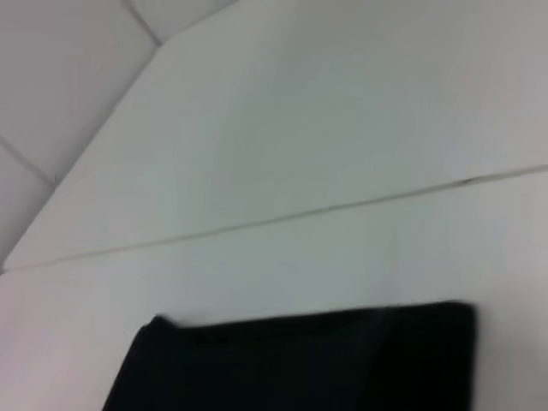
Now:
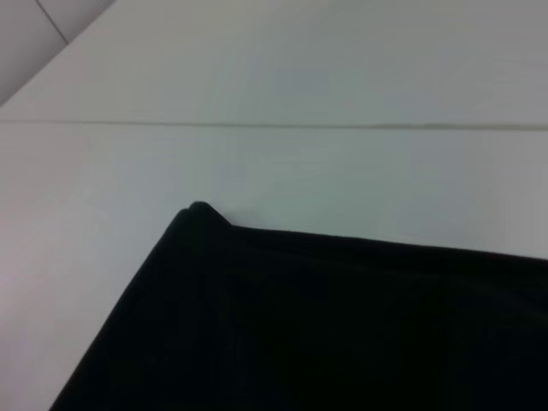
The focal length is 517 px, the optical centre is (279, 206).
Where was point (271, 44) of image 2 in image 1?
[214, 159]
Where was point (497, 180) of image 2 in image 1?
[377, 243]
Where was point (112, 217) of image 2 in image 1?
[104, 337]
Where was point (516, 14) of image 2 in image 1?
[387, 100]
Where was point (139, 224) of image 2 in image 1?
[126, 339]
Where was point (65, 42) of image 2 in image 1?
[52, 185]
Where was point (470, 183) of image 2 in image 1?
[359, 250]
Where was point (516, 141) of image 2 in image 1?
[389, 208]
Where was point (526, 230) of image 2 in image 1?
[397, 280]
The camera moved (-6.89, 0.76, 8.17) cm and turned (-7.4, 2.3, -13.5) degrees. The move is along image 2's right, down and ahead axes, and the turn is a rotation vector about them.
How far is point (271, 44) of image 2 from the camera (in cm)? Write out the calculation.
In image 1: (214, 159)
Lens distortion: small
Corrected for the turn = (214, 159) rotated by (7.4, -2.3, 13.5) degrees = (212, 74)
Disparity in x = 212 - 271 = -59 px
Pixels from centre = 212 - 279 = -67 px
Depth = (focal length × move right - pixels from centre × move ahead) / disparity = (517 × (-6.89) - (-67) × 8.17) / (-59) = (-3562.13 - (-547.39)) / (-59) = -3014.74 / (-59) = 51.1 cm
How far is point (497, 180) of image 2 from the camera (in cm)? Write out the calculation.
In image 1: (377, 243)
Lens distortion: small
Corrected for the turn = (377, 243) rotated by (7.4, -2.3, 13.5) degrees = (352, 196)
Disparity in x = 352 - 497 = -145 px
Pixels from centre = 352 - 279 = 73 px
Depth = (focal length × move right - pixels from centre × move ahead) / disparity = (517 × (-6.89) - 73 × 8.17) / (-145) = (-3562.13 - 596.41) / (-145) = -4158.54 / (-145) = 28.7 cm
